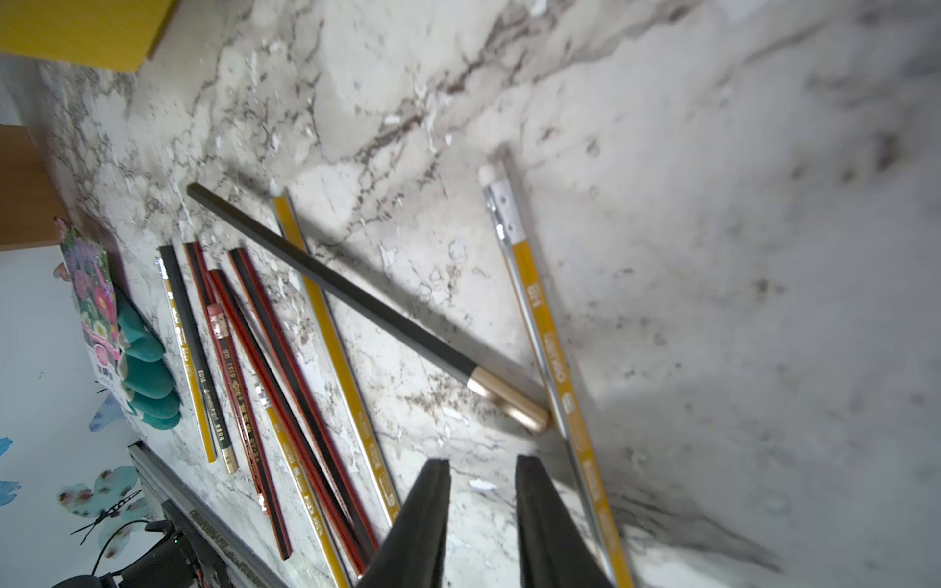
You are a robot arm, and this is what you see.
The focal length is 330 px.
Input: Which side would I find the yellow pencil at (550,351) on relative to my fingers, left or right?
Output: Pretty sure it's right.
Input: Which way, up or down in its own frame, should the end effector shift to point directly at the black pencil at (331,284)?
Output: To aim directly at the black pencil at (331,284), the end effector must shift, in its own frame, up.
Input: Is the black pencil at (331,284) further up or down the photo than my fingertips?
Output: The black pencil at (331,284) is further up in the photo.
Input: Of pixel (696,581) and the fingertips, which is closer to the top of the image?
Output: The fingertips are closer to the top edge than pixel (696,581).
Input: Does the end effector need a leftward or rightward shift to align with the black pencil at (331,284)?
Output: Left, as far as I can tell.
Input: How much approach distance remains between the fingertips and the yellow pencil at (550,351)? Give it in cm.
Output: Around 0.8 cm to go.
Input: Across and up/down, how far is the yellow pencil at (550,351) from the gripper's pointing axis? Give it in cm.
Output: Move 1.9 cm to the right and 3.7 cm up.
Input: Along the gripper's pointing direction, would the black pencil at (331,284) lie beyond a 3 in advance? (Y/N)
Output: N
